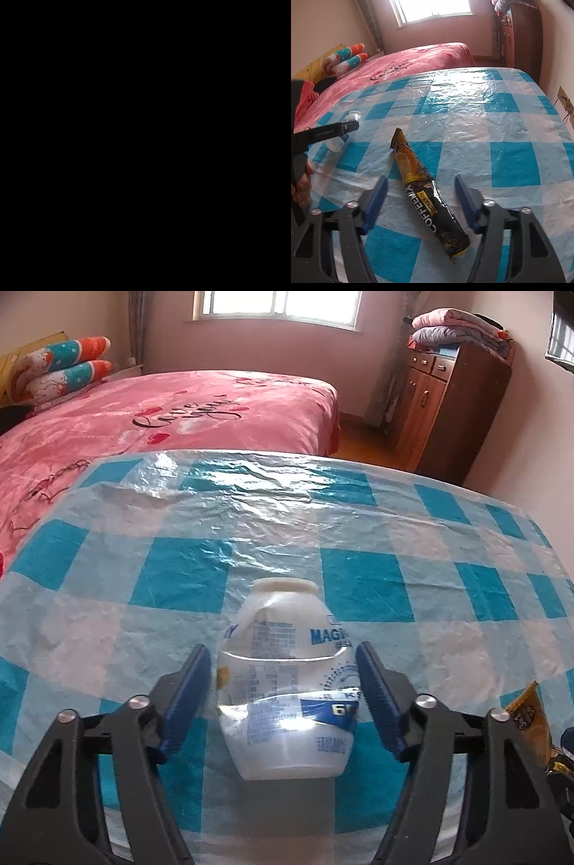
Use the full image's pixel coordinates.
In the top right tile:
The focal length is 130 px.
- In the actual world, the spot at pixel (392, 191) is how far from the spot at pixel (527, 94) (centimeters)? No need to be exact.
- 27 centimeters
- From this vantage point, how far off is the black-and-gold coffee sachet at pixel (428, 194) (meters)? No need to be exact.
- 0.11 meters
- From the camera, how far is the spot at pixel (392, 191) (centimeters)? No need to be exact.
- 13 centimeters
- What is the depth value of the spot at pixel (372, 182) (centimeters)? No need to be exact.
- 15 centimeters
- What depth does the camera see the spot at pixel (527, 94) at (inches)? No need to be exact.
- 8 inches
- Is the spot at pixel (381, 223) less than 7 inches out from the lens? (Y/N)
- Y
